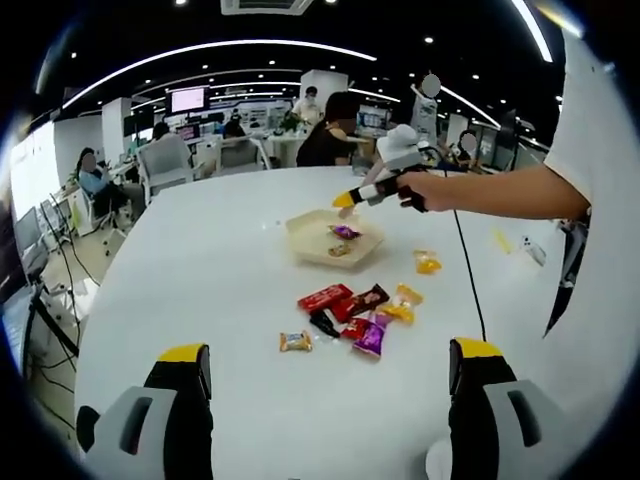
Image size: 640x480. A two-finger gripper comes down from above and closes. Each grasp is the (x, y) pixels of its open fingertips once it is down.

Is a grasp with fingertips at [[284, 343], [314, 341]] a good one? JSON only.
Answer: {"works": false, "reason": "slips"}

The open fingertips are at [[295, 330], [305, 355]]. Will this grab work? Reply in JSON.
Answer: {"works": true}

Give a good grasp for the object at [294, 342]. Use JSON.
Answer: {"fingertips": [[295, 331], [299, 354]]}

